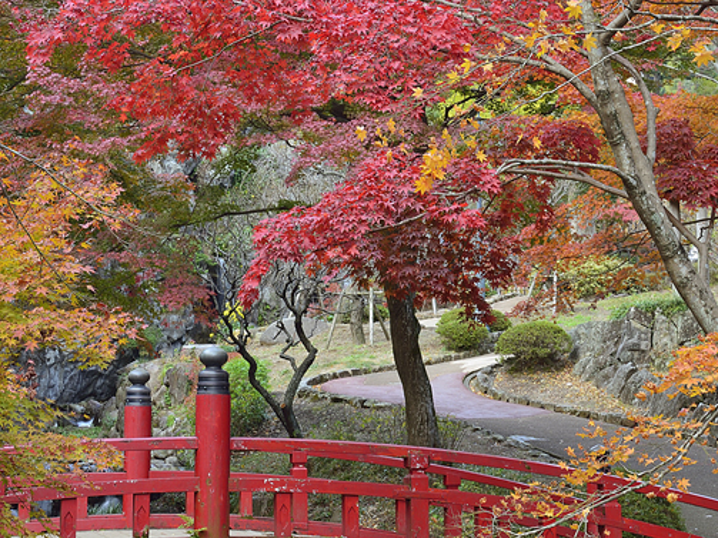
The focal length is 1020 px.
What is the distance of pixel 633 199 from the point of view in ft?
24.4

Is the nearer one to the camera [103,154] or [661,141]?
[661,141]

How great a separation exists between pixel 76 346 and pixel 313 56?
10.1 feet

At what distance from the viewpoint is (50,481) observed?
6.40m

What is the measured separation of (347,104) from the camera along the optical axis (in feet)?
33.5

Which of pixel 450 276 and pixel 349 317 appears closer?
pixel 450 276

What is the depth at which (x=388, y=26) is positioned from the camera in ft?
23.5

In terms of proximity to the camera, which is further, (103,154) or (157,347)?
(157,347)

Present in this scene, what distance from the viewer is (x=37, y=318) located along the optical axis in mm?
6041

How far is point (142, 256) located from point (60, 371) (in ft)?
36.9

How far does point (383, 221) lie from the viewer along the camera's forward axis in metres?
7.37

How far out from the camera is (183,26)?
7.46 meters

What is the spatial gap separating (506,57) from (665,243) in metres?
1.83

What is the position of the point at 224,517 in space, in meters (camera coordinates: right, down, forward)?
(-0.96, 1.78, 7.34)

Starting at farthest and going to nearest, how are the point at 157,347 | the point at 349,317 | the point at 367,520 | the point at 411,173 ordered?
the point at 349,317 → the point at 157,347 → the point at 367,520 → the point at 411,173

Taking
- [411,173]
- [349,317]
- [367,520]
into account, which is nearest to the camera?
[411,173]

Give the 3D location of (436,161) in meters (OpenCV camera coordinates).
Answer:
(0.46, -0.65, 6.15)

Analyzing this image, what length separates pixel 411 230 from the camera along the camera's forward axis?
8.39 metres

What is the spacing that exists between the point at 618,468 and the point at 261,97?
419 cm

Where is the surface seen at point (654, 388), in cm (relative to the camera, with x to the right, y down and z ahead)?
(193, 78, 665)

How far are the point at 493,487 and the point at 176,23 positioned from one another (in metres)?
5.71

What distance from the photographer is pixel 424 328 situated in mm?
26913

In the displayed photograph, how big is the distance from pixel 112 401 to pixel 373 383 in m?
5.34
